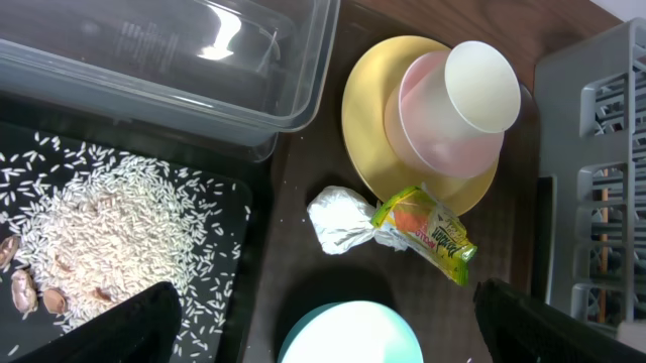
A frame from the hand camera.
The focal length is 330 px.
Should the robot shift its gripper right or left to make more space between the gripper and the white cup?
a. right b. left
b

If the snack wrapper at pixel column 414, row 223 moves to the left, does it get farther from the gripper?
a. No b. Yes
a

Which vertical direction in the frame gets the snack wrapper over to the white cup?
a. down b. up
b

